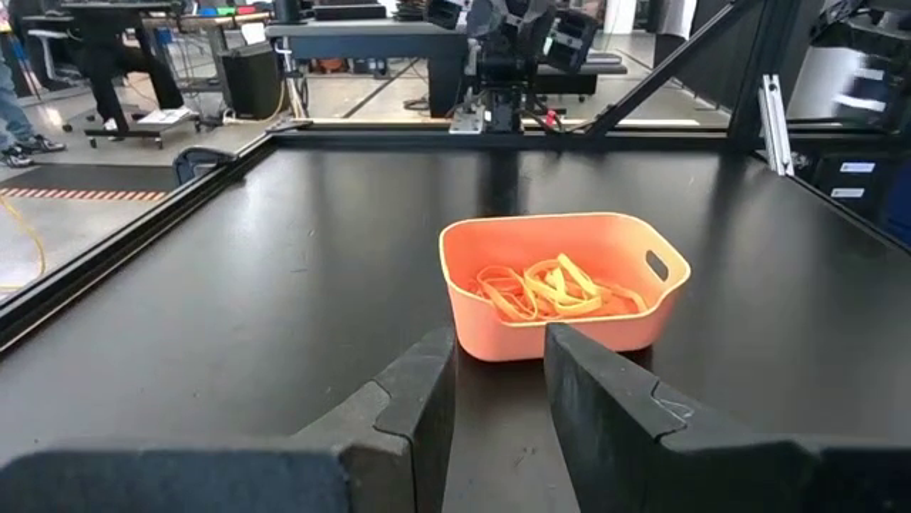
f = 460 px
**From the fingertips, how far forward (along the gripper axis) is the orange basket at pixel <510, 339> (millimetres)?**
approximately 150 mm

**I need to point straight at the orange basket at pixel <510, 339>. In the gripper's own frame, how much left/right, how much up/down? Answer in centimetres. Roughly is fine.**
right: 2 cm, down: 8 cm

